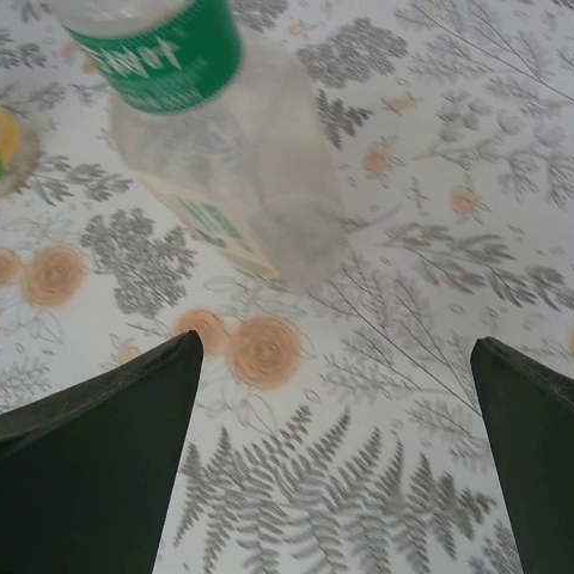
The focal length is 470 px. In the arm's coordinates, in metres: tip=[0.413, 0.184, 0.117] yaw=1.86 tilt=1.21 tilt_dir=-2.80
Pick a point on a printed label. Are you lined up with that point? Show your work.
Printed label: at (166, 68)
Going straight down, the gripper lands at: (367, 386)
Error right in the image ≈ -0.034 m
Error up in the image ≈ 0.058 m
Image right, in the arm's axes = (cos(yaw), sin(yaw)) = (cos(1.86), sin(1.86)) = (-0.285, 0.958)
Image up, in the arm's axes = (-sin(yaw), cos(yaw)) = (-0.958, -0.285)
Move = error right × image right + error up × image up = -0.034 × (-0.285, 0.958) + 0.058 × (-0.958, -0.285) = (-0.046, -0.049) m
Target = tip + move = (0.413, 0.184) + (-0.046, -0.049) = (0.367, 0.135) m
Length of the move = √((-0.046)² + (-0.049)²) = 0.067 m
Lined up (within 0.02 m)? 0.067 ≥ 0.02, so no
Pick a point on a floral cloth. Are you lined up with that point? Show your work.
Floral cloth: at (525, 144)
Going straight down, the gripper lands at: (367, 386)
Error right in the image ≈ 0.095 m
Error up in the image ≈ 0.139 m
Image right, in the arm's axes = (cos(yaw), sin(yaw)) = (cos(1.86), sin(1.86)) = (-0.285, 0.958)
Image up, in the arm's axes = (-sin(yaw), cos(yaw)) = (-0.958, -0.285)
Move = error right × image right + error up × image up = 0.095 × (-0.285, 0.958) + 0.139 × (-0.958, -0.285) = (-0.160, 0.051) m
Target = tip + move = (0.413, 0.184) + (-0.160, 0.051) = (0.253, 0.235) m
Length of the move = √((-0.160)² + 0.051²) = 0.168 m
Lined up (within 0.02 m)? 0.168 ≥ 0.02, so no
